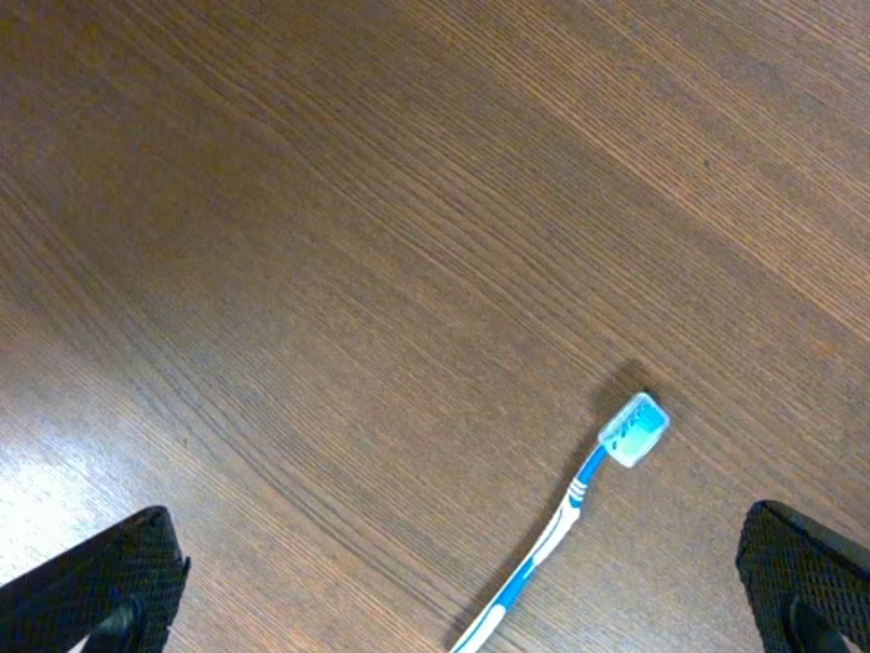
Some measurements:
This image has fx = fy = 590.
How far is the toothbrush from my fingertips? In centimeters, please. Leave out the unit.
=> 24.0
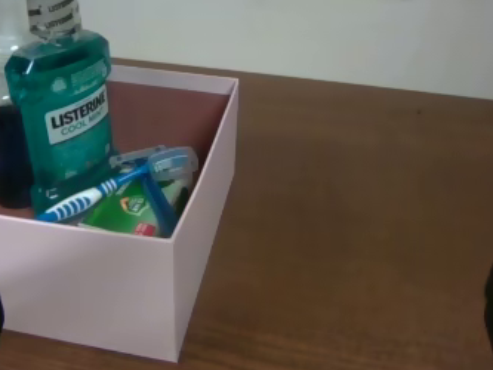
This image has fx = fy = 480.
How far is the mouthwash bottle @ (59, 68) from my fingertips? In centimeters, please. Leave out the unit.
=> 25.3
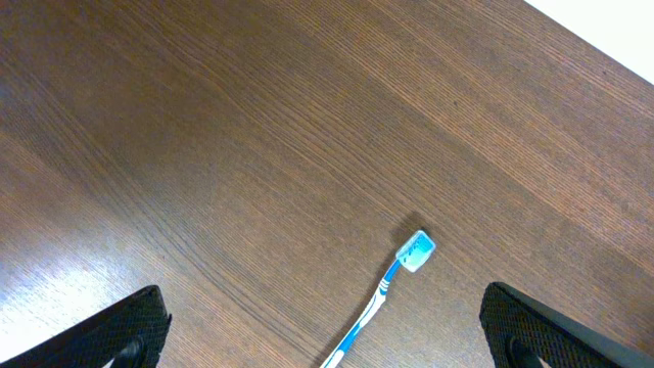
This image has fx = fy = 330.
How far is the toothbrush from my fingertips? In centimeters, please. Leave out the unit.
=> 24.0
